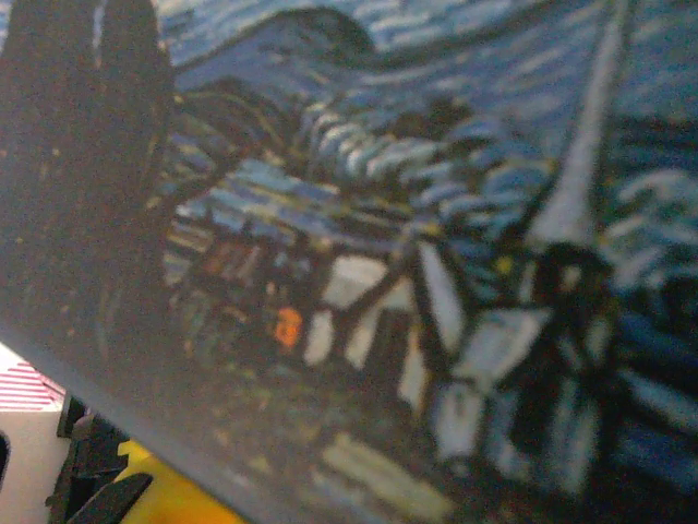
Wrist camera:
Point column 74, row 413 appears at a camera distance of 13.7 centimetres.
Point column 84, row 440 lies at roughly 12.6 centimetres from the camera.
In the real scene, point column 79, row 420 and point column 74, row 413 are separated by 0.6 centimetres, point to point.
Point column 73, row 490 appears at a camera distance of 12.1 centimetres.
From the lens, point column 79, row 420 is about 13.3 centimetres away.
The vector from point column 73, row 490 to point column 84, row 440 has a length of 1.3 centimetres.
